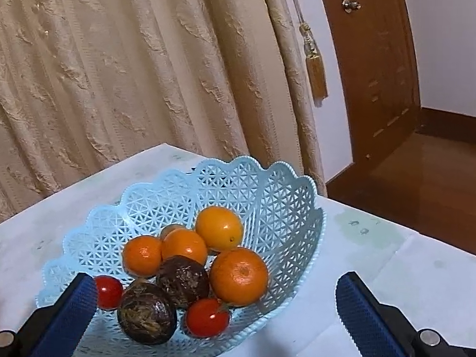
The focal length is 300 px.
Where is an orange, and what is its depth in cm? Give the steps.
Location: (240, 272)
Edges: (211, 285), (267, 269)
Apparent size = sqrt((267 - 211)^2 + (285 - 269)^2) = 58 px
True size ≈ 3.7 cm
Distance from the camera = focal length * true size / apparent size = 300 * 3.7 / 58 = 19.1 cm
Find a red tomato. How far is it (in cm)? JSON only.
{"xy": [205, 320], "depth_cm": 16.9}
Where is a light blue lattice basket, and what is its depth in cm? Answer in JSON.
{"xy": [275, 201], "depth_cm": 24.3}
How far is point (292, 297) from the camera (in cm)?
13.1
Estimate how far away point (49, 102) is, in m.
0.671
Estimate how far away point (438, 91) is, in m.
1.639
